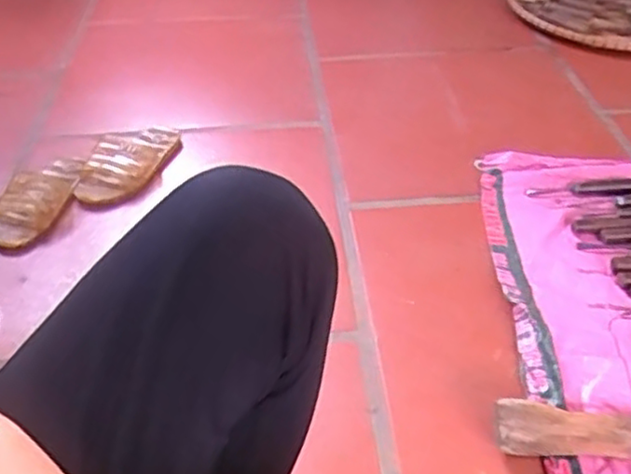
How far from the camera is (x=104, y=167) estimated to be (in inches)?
41.20

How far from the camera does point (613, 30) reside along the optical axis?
4.436ft

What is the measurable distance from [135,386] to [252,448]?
0.087 metres

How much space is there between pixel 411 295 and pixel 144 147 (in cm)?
49.5

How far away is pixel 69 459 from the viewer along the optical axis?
0.368m

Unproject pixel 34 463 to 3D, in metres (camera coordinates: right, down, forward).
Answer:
(-0.145, 0.117, 0.363)

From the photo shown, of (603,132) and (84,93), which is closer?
(603,132)

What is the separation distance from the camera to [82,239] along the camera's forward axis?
983 mm

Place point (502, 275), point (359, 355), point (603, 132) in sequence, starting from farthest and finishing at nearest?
point (603, 132) → point (502, 275) → point (359, 355)

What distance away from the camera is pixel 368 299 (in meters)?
0.882

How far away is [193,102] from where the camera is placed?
1.433 metres

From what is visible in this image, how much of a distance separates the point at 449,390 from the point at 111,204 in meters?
0.560

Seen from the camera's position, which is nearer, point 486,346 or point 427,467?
point 427,467

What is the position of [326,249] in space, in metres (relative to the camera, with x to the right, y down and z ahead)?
(0.007, 0.007, 0.397)

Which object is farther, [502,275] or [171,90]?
[171,90]

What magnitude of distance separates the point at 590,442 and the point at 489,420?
10.4 cm

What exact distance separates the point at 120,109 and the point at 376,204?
0.708 metres

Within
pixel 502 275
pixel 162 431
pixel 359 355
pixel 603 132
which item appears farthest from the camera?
pixel 603 132

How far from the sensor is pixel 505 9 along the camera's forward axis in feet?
4.655

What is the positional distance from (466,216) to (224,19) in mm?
838

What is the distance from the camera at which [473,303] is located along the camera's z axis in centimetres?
86.4

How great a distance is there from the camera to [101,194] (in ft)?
3.373

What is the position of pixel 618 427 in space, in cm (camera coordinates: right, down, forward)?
(30.8, 19.4, 68.2)
